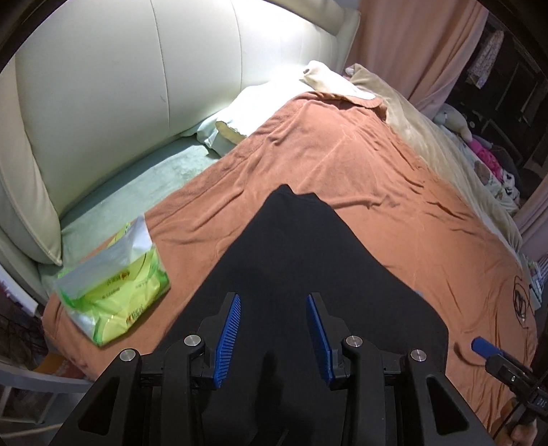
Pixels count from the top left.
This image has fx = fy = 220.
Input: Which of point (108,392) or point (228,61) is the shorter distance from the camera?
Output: point (108,392)
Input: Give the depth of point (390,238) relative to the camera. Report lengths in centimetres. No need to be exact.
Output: 41 cm
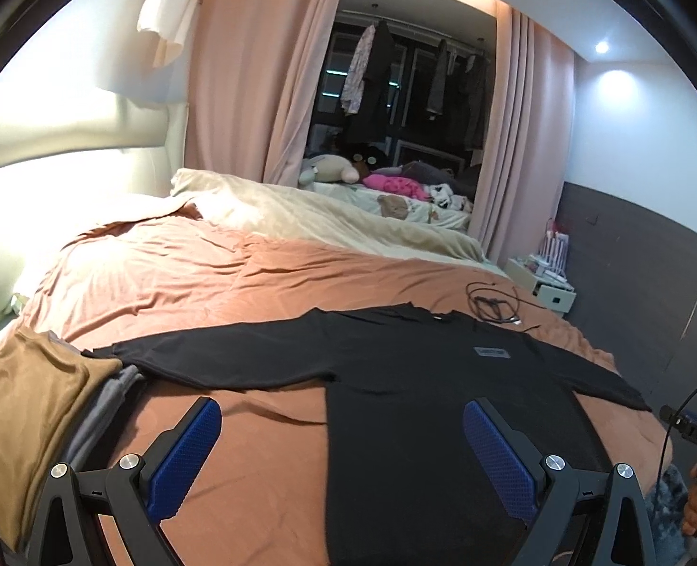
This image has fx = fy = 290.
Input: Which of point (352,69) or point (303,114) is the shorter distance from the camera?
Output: point (303,114)
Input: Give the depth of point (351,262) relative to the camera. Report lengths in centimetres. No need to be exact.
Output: 95 cm
